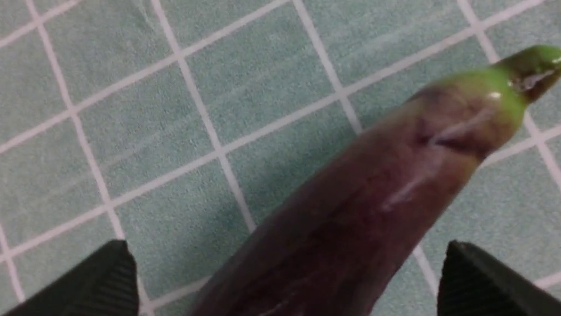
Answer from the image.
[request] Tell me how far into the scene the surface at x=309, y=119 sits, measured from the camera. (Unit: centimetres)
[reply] From the viewpoint of this photo, the surface at x=309, y=119 is 17.6 centimetres away.
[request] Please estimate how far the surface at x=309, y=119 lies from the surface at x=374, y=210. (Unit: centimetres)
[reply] From the surface at x=309, y=119 to the surface at x=374, y=210 it is 5.2 centimetres.
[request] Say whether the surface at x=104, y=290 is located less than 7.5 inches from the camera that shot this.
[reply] Yes
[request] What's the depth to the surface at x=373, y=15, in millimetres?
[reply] Measured from the camera, the surface at x=373, y=15 is 174 millimetres away.
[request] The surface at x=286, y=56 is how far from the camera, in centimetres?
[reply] Measured from the camera, the surface at x=286, y=56 is 18.0 centimetres away.
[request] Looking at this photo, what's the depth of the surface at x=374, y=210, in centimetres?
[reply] In camera coordinates, the surface at x=374, y=210 has a depth of 13.4 centimetres.
